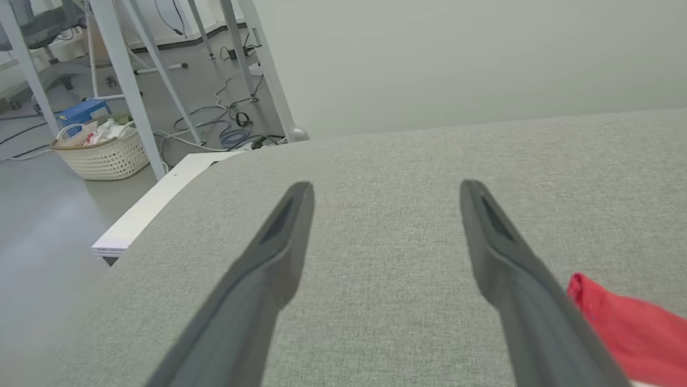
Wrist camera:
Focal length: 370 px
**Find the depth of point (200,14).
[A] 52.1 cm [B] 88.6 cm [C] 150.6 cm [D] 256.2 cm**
D

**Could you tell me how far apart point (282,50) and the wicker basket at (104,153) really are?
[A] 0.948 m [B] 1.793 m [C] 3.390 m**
A

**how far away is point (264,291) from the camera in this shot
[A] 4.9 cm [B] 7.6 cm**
B

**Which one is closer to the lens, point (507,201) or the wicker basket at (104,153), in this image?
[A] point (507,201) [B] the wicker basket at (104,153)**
A

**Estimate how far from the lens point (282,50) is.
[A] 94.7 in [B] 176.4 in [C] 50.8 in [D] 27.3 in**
D

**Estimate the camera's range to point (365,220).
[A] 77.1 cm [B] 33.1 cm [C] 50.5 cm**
B

